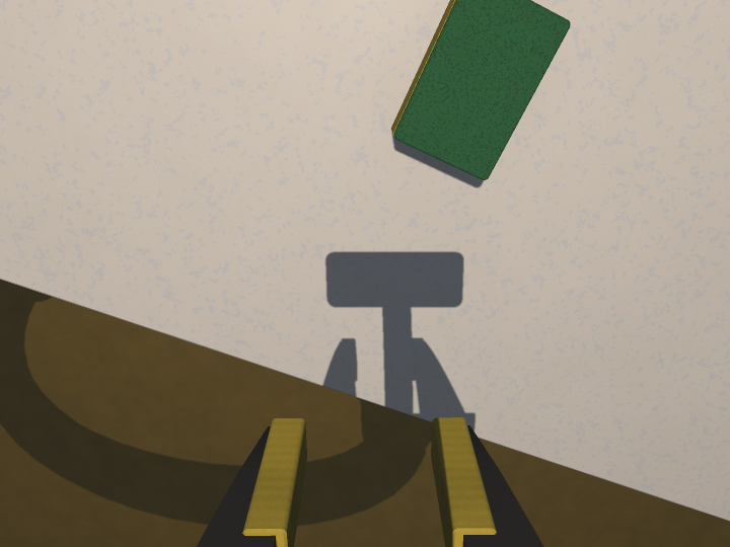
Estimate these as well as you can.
Camera distance of the sponge at (478, 80)?
A) 96.2 centimeters
B) 30.8 centimeters
C) 54.4 centimeters

B) 30.8 centimeters

Camera distance of the surface at (162, 263)?
A) 181.1 centimeters
B) 38.6 centimeters
C) 83.7 centimeters
D) 392.2 centimeters

B) 38.6 centimeters

Camera distance of the surface at (667, 204)?
A) 18.2 centimeters
B) 75.6 centimeters
C) 153.8 centimeters
D) 37.1 centimeters

D) 37.1 centimeters

Camera distance of the surface at (326, 46)?
A) 15.3 centimeters
B) 73.6 centimeters
C) 7.0 centimeters
D) 33.6 centimeters

D) 33.6 centimeters

